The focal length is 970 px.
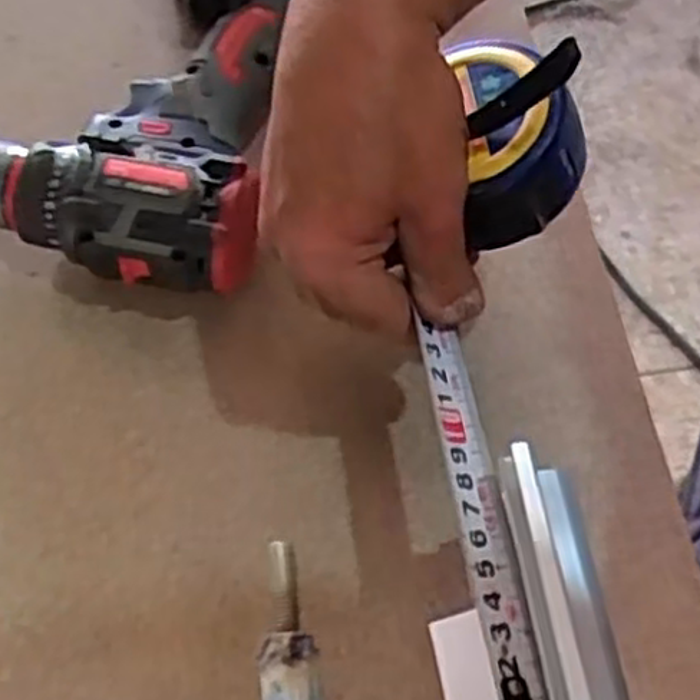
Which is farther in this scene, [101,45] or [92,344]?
[101,45]

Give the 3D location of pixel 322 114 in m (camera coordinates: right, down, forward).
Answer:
(-0.009, -0.075, 0.306)

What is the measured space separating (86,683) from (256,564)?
0.077m

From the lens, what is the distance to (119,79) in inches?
20.05

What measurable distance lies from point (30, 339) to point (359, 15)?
22.5 cm

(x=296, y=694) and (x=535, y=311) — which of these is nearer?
(x=296, y=694)

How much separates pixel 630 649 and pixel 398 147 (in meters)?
0.214

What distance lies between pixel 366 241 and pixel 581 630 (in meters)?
0.143

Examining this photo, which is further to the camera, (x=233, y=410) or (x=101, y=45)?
(x=101, y=45)

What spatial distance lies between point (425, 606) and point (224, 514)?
89 millimetres

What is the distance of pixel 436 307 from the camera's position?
0.349m

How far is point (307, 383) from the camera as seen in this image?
0.425 meters

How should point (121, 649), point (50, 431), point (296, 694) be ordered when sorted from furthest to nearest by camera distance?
1. point (50, 431)
2. point (121, 649)
3. point (296, 694)

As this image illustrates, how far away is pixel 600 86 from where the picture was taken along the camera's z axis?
5.791 feet

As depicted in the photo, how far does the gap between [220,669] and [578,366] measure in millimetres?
202

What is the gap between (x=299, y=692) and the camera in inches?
12.06

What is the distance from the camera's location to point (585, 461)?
0.417 meters

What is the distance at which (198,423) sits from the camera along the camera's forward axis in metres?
0.415

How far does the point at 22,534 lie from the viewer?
0.390 metres

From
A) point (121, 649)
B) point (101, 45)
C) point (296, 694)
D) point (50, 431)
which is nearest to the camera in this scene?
point (296, 694)

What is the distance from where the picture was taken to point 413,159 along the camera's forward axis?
313 mm

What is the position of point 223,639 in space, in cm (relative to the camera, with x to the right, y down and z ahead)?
(-4.9, 11.2, 37.7)

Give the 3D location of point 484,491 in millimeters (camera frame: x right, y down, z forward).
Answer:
(44, 47, 325)
